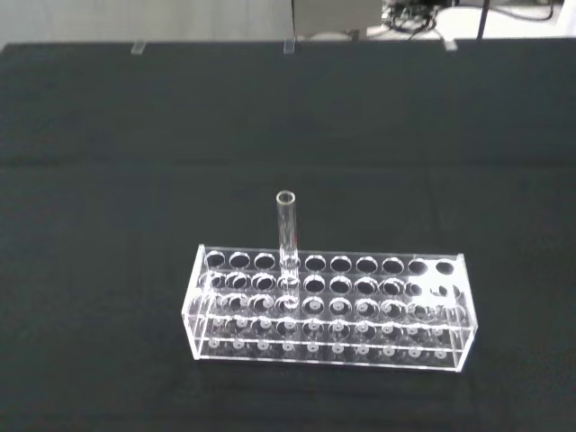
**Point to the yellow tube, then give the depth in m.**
I don't see any yellow tube in this image.

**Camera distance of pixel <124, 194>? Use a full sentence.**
Measured from the camera, pixel <124, 194> is 0.686 m away.

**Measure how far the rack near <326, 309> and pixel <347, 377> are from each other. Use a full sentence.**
The distance from the rack near <326, 309> to pixel <347, 377> is 0.069 m.

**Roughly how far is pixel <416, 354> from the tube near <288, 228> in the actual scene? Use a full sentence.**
The vector from pixel <416, 354> to the tube near <288, 228> has a length of 0.175 m.

